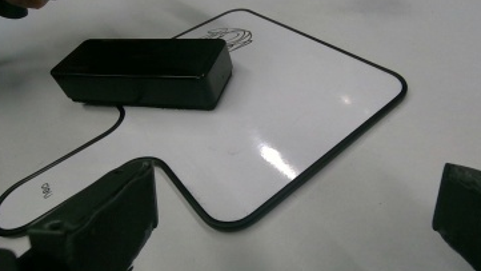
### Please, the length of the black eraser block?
5.1 inches.

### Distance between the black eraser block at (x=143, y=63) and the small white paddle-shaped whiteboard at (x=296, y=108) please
4.3 inches.

